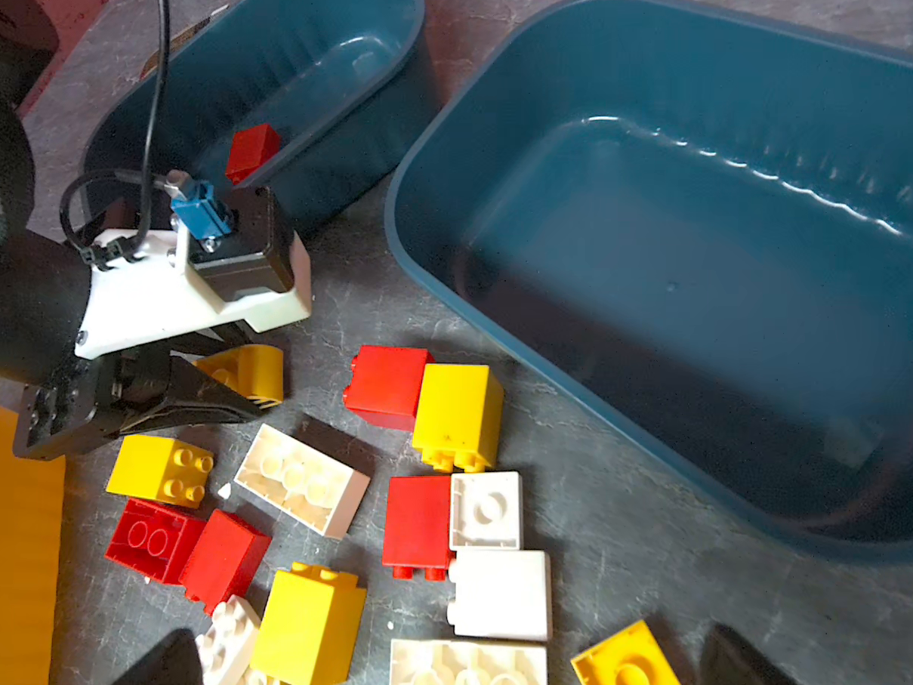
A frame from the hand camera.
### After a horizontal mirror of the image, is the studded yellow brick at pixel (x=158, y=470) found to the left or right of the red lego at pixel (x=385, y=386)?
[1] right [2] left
1

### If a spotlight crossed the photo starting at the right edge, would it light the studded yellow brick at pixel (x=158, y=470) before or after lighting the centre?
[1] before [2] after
2

